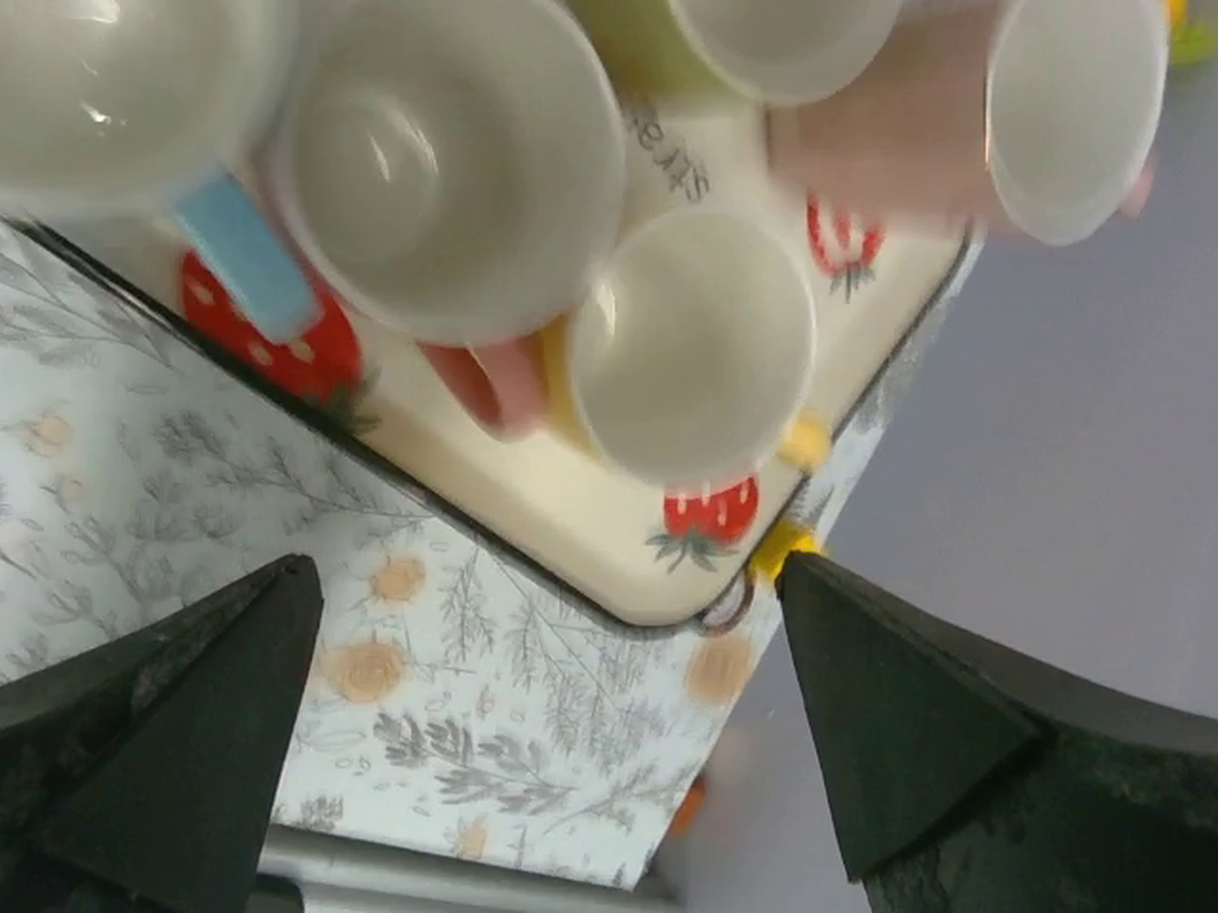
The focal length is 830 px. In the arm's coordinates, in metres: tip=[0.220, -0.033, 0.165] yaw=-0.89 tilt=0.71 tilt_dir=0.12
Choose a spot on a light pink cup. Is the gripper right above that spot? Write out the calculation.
Light pink cup: at (912, 162)
Going straight down, the gripper lands at: (364, 403)
Error right in the picture ≈ 0.164 m
Error up in the picture ≈ 0.078 m
Picture right, in the arm's axes = (cos(yaw), sin(yaw)) = (cos(-0.89), sin(-0.89)) = (0.629, -0.777)
Picture up, in the arm's axes = (-sin(yaw), cos(yaw)) = (0.777, 0.629)
Move = error right × picture right + error up × picture up = 0.164 × (0.629, -0.777) + 0.078 × (0.777, 0.629) = (0.164, -0.078) m
New position = tip + move = (0.220, -0.033) + (0.164, -0.078) = (0.384, -0.111) m
Distance to move = √(0.164² + (-0.078)²) = 0.182 m
Lined up (within 0.02 m)? 0.182 ≥ 0.02, so no
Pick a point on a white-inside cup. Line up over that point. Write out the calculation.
White-inside cup: at (689, 341)
Going straight down, the gripper lands at: (364, 403)
Error right in the picture ≈ 0.103 m
Error up in the picture ≈ 0.021 m
Picture right, in the arm's axes = (cos(yaw), sin(yaw)) = (cos(-0.89), sin(-0.89)) = (0.629, -0.777)
Picture up, in the arm's axes = (-sin(yaw), cos(yaw)) = (0.777, 0.629)
Move = error right × picture right + error up × picture up = 0.103 × (0.629, -0.777) + 0.021 × (0.777, 0.629) = (0.081, -0.067) m
New position = tip + move = (0.220, -0.033) + (0.081, -0.067) = (0.301, -0.100) m
Distance to move = √(0.081² + (-0.067)²) = 0.105 m
Lined up before the move (within 0.02 m)? 0.105 ≥ 0.02, so no
